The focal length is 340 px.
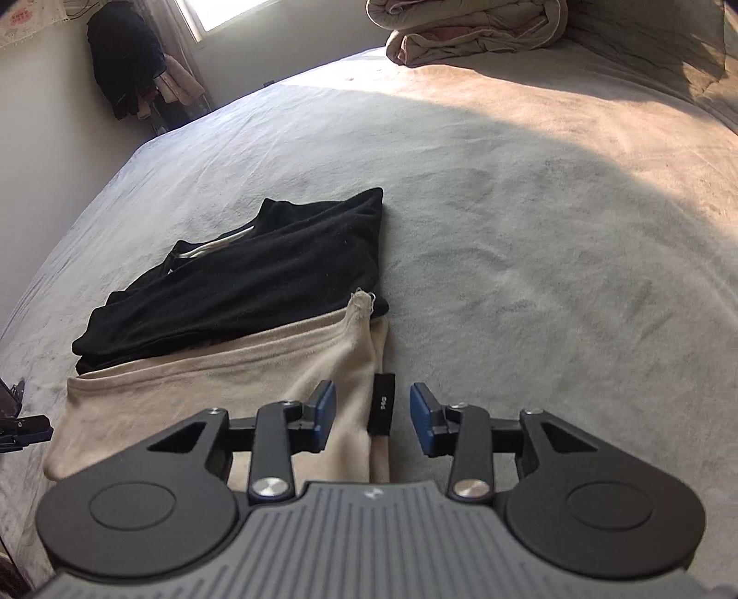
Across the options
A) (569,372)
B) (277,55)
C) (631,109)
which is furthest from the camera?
(277,55)

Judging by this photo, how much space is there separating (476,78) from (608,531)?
2.202 feet

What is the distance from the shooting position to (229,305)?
0.281m

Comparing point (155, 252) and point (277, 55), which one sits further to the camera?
point (277, 55)

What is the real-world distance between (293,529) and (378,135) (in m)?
0.481

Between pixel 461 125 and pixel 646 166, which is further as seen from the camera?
pixel 461 125

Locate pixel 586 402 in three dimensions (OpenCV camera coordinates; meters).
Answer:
(0.116, 0.052, 0.153)

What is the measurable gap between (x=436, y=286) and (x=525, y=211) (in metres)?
0.107

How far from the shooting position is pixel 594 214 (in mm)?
231

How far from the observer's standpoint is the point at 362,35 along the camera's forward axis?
1.751m

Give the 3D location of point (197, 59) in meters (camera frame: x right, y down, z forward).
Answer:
(-1.281, -1.824, 1.801)

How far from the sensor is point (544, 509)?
46 millimetres

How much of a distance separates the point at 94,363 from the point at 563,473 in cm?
44.0

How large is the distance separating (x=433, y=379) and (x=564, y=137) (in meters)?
0.317

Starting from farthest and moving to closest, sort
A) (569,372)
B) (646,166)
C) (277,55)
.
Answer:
(277,55), (646,166), (569,372)

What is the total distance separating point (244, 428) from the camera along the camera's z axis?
85mm

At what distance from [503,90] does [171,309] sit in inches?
21.79

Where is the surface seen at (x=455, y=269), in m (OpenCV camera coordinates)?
(0.062, -0.026, 0.243)

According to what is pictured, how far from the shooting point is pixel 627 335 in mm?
165

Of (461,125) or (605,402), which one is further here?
(461,125)

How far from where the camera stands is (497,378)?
0.182 m

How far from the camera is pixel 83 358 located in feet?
0.996

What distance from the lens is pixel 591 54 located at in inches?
18.54
